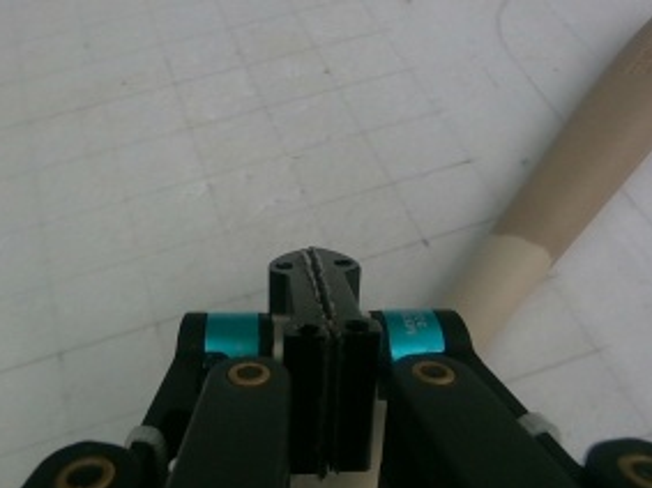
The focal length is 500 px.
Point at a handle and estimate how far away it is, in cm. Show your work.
Position in the image: (650, 86)
Endpoints: (561, 133), (621, 184)
Apparent size = sqrt((621 - 561)^2 + (184 - 133)^2) = 79 px
Real size ≈ 2.0 cm
Distance from the camera = focal length * real size / apparent size = 500 * 2.0 / 79 = 12.7 cm
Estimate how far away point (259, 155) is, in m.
0.14
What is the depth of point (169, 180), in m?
0.14
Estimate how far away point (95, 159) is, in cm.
14.6
